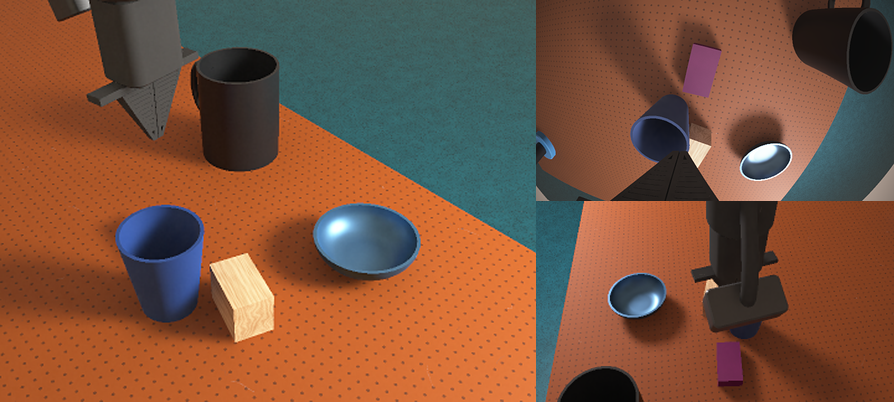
Between the mug located at [832, 42] and the block located at [701, 70], the distance is 148 millimetres.
The segment joining the cup located at [661, 132] and the spot at [568, 32] has a length of 231 millimetres.
Looking through the camera, the cup located at [661, 132] is about 218 millimetres away.
The mug located at [832, 42] lies at roughly 116 millimetres from the camera.
Measured in 3D, the distance from the bowl located at [765, 160] to the spot at [657, 19] is 294 millimetres.
The camera depth at the bowl located at [765, 160] is 284 millimetres.
The z-distance from the camera to the block located at [701, 70] is 195 millimetres.
The estimated depth of the spot at [657, 19] from the camera is 182 millimetres.
